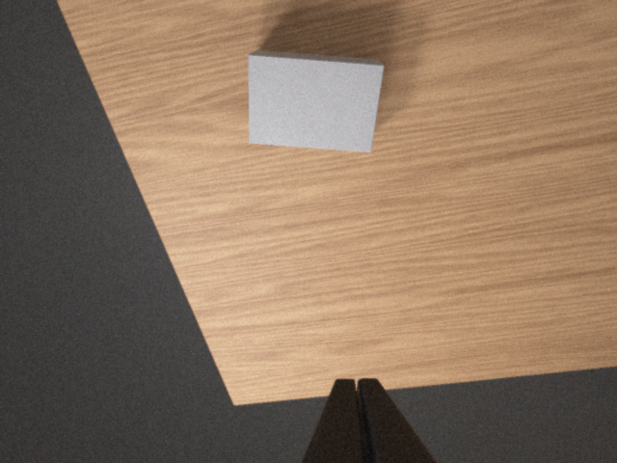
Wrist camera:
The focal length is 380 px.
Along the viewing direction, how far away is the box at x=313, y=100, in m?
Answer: 0.343m
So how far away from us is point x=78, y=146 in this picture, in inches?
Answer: 55.2in
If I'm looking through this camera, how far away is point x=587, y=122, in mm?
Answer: 396mm
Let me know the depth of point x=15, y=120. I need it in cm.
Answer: 136.5cm
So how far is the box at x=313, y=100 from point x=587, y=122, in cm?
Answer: 28.8cm
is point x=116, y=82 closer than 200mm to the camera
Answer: no
